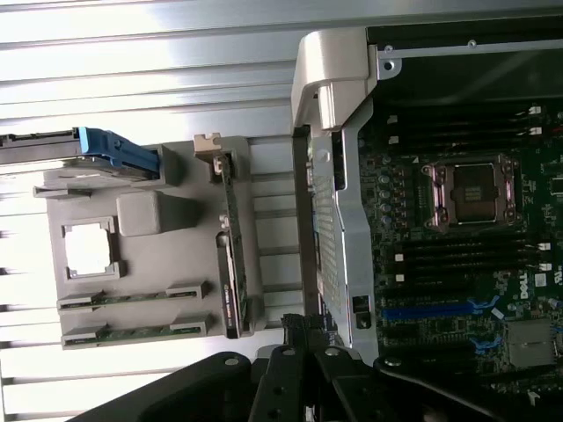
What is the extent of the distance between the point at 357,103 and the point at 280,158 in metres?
0.17

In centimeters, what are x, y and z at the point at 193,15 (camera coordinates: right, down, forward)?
(-9.2, -21.4, 36.7)

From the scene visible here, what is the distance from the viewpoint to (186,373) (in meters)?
0.09

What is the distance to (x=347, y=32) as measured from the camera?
200 millimetres

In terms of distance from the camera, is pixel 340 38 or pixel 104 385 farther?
pixel 104 385

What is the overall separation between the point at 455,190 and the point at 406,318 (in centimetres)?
14.0

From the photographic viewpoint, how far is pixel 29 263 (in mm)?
369

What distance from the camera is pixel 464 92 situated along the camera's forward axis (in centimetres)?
32.0

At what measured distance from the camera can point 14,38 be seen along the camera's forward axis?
1.203 feet

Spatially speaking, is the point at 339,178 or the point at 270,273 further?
the point at 270,273

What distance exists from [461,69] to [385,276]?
201 millimetres

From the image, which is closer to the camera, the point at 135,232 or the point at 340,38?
the point at 340,38

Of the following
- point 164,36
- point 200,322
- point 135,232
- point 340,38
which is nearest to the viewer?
point 340,38

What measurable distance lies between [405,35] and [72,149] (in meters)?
0.21

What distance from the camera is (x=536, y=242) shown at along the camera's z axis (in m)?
0.35

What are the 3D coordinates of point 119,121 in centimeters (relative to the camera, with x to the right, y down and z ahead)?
(-17.2, -10.0, 36.8)

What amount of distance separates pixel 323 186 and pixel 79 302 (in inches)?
10.58

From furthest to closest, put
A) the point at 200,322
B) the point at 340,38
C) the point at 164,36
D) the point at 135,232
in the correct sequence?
the point at 164,36 → the point at 200,322 → the point at 135,232 → the point at 340,38

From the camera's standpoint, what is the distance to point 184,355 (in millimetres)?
370

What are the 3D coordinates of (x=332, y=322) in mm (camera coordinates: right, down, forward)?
(54, 111, 358)

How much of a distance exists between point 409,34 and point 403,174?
0.17m

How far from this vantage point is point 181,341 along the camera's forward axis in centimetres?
36.9

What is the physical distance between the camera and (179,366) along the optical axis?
369 mm
